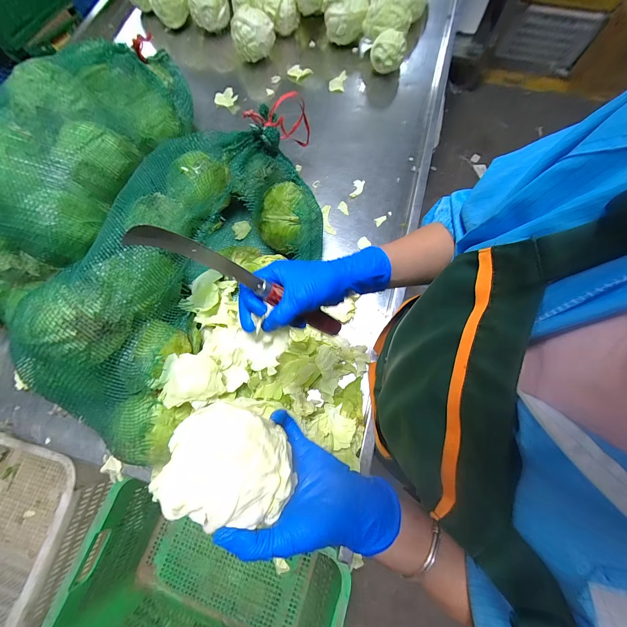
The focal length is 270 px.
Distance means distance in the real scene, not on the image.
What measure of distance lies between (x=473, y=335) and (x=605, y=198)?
0.116m

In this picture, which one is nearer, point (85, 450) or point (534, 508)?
point (534, 508)

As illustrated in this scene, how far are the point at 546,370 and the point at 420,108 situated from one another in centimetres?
87.7

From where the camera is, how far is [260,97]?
1.006 m

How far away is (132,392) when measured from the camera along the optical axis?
41.3cm

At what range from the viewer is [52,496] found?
93.2 centimetres

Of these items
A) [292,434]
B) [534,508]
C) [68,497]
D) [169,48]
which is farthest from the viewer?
[169,48]

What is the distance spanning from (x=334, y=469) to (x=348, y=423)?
246mm

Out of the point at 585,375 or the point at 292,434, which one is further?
the point at 292,434

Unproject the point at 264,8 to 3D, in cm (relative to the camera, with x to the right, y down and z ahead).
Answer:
(-14.5, -91.1, 81.9)

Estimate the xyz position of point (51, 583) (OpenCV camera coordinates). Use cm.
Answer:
(-64.0, 66.0, 67.1)

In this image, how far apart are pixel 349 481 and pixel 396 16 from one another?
1.188 m

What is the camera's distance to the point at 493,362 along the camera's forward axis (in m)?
0.196

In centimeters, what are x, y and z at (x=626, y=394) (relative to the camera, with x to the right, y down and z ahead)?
(16.1, 4.2, 14.2)

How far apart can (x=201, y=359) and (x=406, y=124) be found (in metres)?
0.809

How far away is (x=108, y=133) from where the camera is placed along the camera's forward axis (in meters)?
0.488

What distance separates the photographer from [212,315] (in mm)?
546

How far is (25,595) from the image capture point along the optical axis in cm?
57.7

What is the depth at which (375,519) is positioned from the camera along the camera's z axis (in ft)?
0.775

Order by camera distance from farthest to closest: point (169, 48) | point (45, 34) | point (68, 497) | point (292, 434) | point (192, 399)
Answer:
point (45, 34) > point (169, 48) > point (68, 497) > point (192, 399) > point (292, 434)

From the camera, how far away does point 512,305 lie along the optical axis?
20.0cm

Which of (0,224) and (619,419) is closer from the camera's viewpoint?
(619,419)

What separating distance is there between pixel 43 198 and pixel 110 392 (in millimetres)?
331
